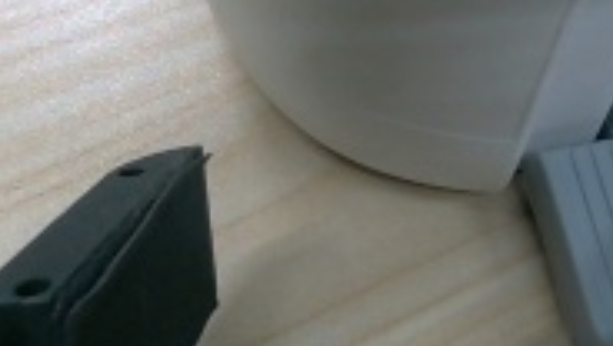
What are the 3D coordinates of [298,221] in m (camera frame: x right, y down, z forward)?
(-0.001, 0.008, 0.120)

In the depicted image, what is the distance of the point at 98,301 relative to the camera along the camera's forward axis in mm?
68

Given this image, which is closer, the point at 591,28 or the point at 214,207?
the point at 591,28

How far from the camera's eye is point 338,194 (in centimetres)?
12.2

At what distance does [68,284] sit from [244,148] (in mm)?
64

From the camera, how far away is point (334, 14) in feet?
0.288

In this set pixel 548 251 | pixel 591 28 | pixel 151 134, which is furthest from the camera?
pixel 151 134

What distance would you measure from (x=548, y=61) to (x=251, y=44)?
4.7 cm

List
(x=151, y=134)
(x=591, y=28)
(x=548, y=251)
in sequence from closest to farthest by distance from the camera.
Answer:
1. (x=591, y=28)
2. (x=548, y=251)
3. (x=151, y=134)

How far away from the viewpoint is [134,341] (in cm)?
7.6

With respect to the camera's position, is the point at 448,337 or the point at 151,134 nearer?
the point at 448,337

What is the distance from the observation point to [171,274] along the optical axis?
83 millimetres

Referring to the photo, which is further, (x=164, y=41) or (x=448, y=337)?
(x=164, y=41)

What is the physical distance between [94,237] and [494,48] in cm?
4.7

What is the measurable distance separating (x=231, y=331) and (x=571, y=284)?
5.1 centimetres

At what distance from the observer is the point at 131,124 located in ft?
0.430

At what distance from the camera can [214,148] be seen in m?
0.128

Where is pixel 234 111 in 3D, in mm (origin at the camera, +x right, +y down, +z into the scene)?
(-12, -11, 131)

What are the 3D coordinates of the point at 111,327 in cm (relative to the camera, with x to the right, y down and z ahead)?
(-1.7, 1.4, 7.1)

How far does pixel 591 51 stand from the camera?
87 millimetres

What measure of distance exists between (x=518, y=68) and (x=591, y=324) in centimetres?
4.0

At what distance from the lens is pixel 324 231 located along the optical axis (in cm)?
11.8

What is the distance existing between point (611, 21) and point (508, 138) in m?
0.023
